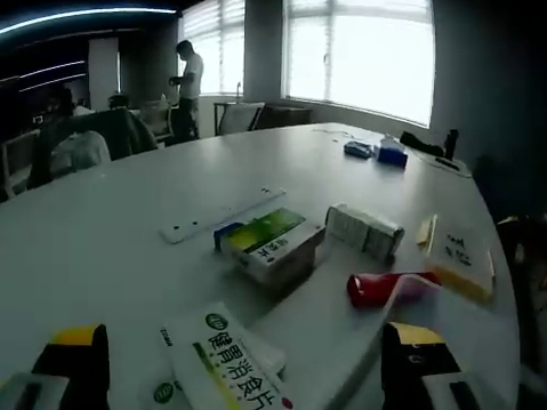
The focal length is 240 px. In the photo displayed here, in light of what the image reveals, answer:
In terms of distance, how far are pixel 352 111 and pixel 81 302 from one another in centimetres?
265.3

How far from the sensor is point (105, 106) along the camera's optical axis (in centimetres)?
431.0

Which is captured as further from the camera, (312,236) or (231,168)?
(231,168)

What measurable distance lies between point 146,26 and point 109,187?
5.855 metres

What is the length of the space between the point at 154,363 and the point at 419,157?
1422 mm

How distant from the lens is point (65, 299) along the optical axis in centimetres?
21.3

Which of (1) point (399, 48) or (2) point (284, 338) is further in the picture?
(1) point (399, 48)

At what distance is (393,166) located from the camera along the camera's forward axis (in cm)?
90.1

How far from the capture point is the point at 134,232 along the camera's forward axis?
369 mm

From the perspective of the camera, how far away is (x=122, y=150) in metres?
0.942

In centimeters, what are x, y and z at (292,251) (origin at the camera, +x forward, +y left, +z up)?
(27.3, -2.2, -5.3)

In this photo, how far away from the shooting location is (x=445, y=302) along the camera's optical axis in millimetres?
270

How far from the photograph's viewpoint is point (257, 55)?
2.831m

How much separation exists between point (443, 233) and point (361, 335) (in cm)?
32.7

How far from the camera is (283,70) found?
8.783ft

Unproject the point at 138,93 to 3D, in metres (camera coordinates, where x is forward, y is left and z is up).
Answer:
(4.746, 3.159, 2.769)

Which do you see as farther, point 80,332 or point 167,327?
point 167,327

